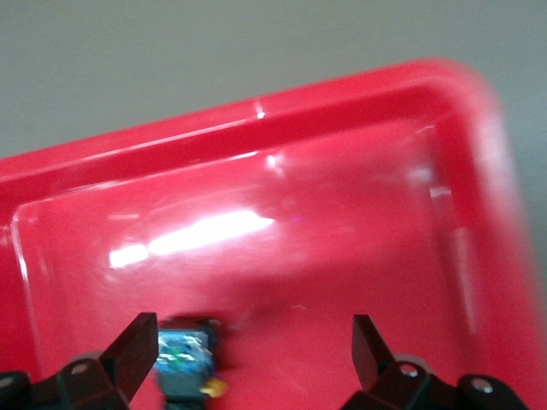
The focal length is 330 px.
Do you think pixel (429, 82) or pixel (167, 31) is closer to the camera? pixel (429, 82)
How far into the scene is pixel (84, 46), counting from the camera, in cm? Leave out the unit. 22.9
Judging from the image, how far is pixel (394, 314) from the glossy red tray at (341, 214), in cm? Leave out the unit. 7.2
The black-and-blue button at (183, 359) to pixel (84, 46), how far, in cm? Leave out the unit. 21.9
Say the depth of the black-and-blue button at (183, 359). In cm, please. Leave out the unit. 19.0
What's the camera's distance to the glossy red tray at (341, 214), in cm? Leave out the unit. 21.2
